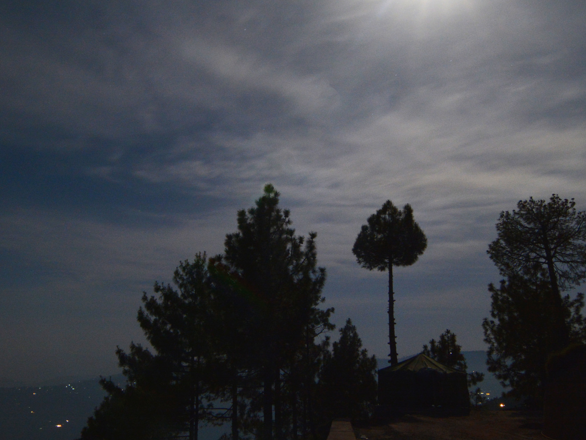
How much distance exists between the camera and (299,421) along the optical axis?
176 ft

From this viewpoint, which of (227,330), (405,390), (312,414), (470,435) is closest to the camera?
(470,435)

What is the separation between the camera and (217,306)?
21.5 meters

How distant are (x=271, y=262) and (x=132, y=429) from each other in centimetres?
1074

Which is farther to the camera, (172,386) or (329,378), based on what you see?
(329,378)

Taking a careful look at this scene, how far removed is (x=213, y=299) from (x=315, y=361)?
67.8ft

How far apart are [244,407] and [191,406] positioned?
291cm

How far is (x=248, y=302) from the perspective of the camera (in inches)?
840

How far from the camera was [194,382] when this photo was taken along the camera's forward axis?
24151mm

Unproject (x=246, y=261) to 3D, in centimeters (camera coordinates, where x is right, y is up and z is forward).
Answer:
(-217, -193, 2232)

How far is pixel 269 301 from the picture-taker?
21.2 meters

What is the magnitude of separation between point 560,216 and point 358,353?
2014 centimetres

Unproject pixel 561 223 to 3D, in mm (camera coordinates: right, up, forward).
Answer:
(15734, -268, 30646)

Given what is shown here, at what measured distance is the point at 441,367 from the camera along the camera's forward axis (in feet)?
114

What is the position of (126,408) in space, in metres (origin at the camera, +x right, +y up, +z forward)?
(-8.19, -9.23, 23.77)

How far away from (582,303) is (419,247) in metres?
12.4

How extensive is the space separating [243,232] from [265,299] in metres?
3.46

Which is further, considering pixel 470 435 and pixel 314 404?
pixel 314 404

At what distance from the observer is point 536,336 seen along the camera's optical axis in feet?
107

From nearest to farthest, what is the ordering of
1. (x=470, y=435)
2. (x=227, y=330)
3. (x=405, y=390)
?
1. (x=470, y=435)
2. (x=227, y=330)
3. (x=405, y=390)

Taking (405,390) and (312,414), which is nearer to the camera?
(405,390)

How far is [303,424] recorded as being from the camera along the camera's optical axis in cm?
4535

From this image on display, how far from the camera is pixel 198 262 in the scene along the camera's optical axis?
26.3 meters
